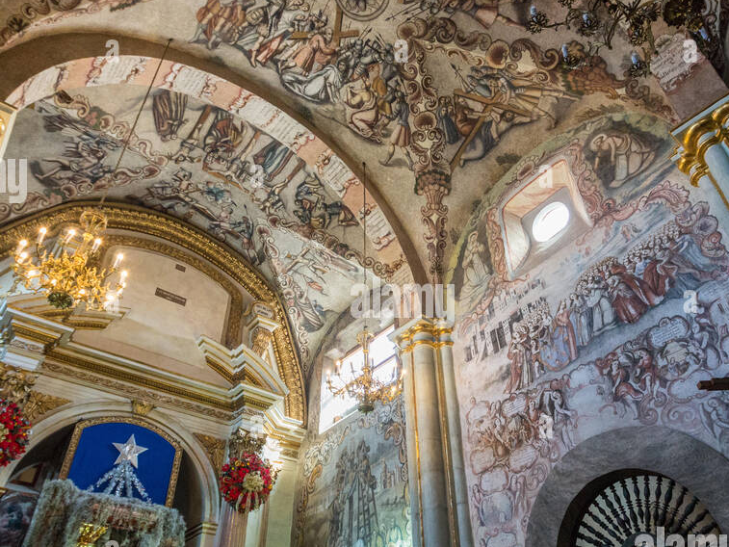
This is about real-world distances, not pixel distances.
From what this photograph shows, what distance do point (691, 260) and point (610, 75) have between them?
2981 millimetres

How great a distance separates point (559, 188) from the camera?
28.0 ft

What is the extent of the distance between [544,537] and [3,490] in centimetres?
815

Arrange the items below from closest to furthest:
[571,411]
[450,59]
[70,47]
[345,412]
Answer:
[571,411] < [70,47] < [450,59] < [345,412]

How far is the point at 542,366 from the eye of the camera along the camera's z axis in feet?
22.9

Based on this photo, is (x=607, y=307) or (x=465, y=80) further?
(x=465, y=80)

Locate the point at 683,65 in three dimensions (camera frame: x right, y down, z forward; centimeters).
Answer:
(351, -224, 608)

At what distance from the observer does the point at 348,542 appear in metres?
8.84

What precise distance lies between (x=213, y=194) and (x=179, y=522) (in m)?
7.00

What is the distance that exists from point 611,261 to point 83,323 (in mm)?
9714

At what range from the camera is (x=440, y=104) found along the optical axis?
948 centimetres

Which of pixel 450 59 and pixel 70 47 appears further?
pixel 450 59

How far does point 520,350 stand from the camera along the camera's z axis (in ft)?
24.5

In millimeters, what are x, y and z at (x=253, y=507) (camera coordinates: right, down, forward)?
(-2106, 4506, 10085)

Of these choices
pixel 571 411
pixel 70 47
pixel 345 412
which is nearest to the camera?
pixel 571 411

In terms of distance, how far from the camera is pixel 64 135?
11.3 metres

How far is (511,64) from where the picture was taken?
8.56 metres

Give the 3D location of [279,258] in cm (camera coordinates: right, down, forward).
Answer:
(-191, -26, 1293)

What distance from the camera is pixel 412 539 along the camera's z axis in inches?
284

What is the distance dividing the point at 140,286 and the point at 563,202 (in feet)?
29.1

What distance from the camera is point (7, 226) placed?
1114 cm

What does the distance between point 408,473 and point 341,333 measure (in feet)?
15.9

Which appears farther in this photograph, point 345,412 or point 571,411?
point 345,412
